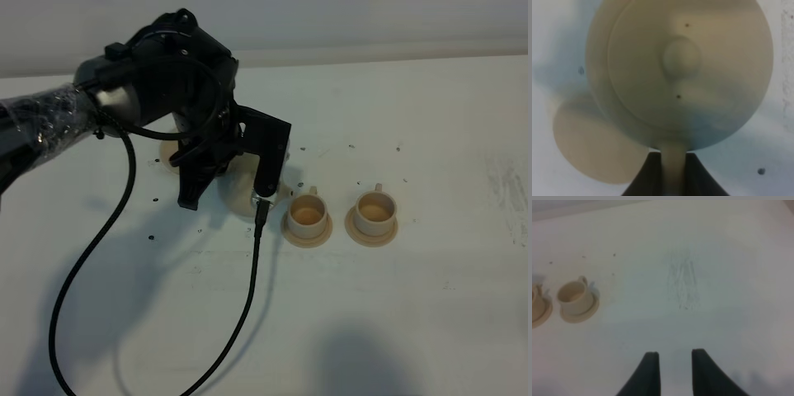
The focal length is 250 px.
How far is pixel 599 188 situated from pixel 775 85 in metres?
0.248

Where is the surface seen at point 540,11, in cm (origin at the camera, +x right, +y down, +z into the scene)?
(-10.7, -7.5, 22.0)

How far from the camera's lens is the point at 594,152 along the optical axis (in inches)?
10.75

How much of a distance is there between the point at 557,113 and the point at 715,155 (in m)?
0.171

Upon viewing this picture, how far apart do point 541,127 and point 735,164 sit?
0.225m

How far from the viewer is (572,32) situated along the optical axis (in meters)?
0.222

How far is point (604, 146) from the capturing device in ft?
0.871

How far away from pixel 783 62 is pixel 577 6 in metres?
0.170

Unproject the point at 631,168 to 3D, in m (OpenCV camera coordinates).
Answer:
(-0.033, 0.077, 0.269)

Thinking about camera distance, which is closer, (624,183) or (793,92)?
(793,92)

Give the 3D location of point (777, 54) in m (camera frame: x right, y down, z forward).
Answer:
(0.085, -0.031, 0.187)

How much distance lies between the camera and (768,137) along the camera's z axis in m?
0.222

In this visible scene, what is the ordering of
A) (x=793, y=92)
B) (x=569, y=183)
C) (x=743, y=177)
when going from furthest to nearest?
(x=569, y=183) → (x=743, y=177) → (x=793, y=92)

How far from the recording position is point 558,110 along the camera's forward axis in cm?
26.8

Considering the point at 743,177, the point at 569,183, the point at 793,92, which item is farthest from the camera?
the point at 569,183

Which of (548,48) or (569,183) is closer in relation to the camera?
(548,48)

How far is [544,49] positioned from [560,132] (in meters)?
0.093

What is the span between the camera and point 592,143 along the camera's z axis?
10.56 inches

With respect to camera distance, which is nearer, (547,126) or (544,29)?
(544,29)

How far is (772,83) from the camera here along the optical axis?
0.198 m

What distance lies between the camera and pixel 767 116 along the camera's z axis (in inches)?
8.37

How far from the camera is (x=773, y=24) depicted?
0.178 meters

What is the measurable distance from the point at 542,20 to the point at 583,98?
0.264 feet
